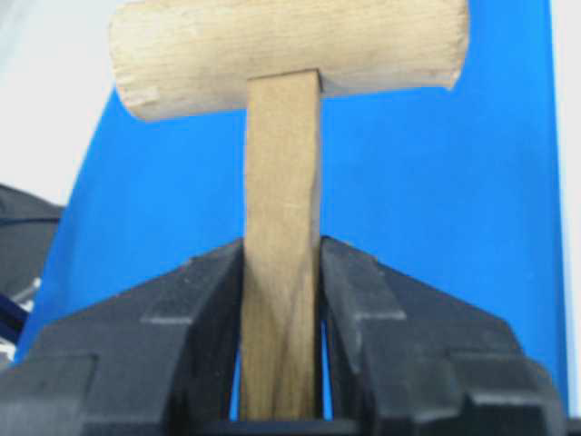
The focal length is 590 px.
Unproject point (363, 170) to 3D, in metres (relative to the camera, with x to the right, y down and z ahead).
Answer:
(0.044, -0.032, 0.337)

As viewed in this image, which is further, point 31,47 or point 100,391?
point 31,47

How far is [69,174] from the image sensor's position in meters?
0.384

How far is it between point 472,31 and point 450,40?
25.4cm

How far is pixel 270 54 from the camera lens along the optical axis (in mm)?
149

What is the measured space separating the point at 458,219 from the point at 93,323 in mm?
259

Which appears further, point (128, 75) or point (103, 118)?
point (103, 118)

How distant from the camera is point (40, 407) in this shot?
6.2 centimetres

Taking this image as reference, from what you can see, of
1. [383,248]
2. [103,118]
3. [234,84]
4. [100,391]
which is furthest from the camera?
[103,118]

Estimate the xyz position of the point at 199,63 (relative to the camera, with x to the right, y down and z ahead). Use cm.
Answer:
(-2.3, -4.2, 15.3)

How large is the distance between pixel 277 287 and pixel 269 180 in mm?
26

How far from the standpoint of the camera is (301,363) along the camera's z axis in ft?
0.418

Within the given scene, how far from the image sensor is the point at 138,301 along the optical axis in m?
0.091

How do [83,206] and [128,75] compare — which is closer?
[128,75]

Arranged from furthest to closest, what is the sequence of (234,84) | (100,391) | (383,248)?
(383,248)
(234,84)
(100,391)

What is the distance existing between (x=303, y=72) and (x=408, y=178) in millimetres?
192

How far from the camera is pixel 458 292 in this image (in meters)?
0.293

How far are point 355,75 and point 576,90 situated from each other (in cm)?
23.7

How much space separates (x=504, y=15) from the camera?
372 millimetres

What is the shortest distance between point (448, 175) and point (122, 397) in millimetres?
287

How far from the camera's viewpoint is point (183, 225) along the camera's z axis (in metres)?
0.340

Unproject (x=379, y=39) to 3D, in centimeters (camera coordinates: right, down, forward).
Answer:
(2.3, -4.6, 14.4)

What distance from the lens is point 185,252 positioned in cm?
33.2
